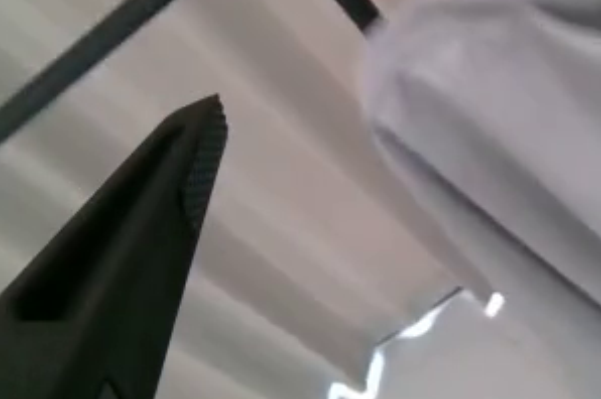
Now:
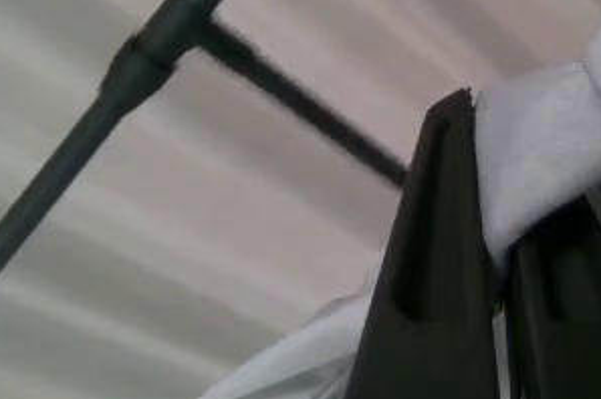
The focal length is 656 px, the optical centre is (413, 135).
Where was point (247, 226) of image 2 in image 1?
[252, 150]
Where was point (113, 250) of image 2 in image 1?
[121, 146]
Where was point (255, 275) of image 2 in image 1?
[250, 199]
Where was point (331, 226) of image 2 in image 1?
[333, 168]
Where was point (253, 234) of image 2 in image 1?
[256, 159]
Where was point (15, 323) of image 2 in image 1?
[12, 195]
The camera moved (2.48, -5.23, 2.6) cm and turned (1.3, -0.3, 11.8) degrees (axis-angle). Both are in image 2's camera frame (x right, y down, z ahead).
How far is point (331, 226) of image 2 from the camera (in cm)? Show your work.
In image 1: (333, 168)
Lens distortion: small
Without the rotation = (333, 168) rotated by (-1.3, 0.3, -11.8) degrees = (346, 198)
Shift in y = 198 − 226 = -28 px
Pixels from centre = 198 − 135 = 63 px
Depth = (focal length × move down − pixels from centre × move ahead) ÷ shift = (656 × (-5.23) − 63 × 2.6) ÷ (-28) = (-3430.88 − 163.8) ÷ (-28) = -3594.68 ÷ (-28) = 128.4 cm
